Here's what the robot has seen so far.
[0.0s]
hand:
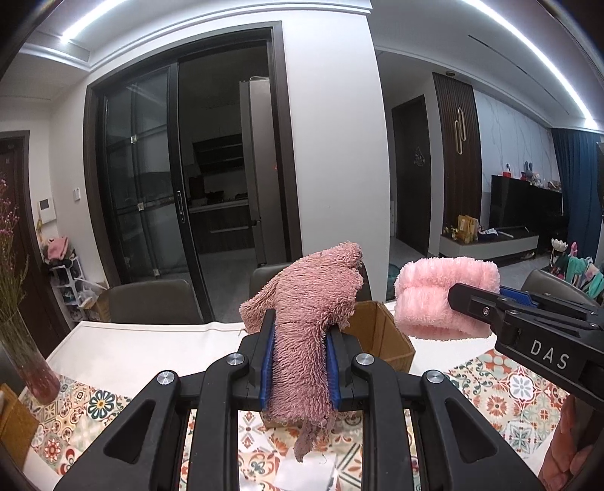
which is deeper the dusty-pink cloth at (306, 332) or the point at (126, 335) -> point at (126, 335)
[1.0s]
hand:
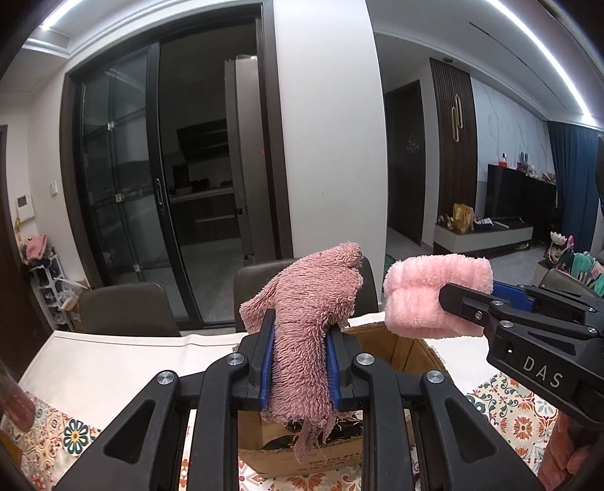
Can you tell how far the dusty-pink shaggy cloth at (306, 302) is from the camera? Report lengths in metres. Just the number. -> 0.10
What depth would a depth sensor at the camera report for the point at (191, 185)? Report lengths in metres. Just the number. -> 3.10
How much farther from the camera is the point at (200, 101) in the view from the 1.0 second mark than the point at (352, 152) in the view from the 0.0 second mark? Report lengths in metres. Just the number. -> 1.26
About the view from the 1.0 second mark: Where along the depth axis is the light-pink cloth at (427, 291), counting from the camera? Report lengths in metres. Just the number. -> 0.13
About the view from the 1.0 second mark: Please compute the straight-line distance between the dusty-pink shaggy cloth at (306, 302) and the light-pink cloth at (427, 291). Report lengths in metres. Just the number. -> 0.09
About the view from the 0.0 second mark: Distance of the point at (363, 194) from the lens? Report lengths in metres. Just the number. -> 1.35
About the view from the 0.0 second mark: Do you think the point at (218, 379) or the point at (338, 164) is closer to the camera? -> point at (218, 379)
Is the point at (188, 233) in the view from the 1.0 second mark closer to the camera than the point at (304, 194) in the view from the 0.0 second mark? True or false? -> False.
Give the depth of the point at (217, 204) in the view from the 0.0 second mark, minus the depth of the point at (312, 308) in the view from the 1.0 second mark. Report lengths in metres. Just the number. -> 3.05
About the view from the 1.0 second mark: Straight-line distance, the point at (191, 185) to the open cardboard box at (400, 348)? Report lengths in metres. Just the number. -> 3.52
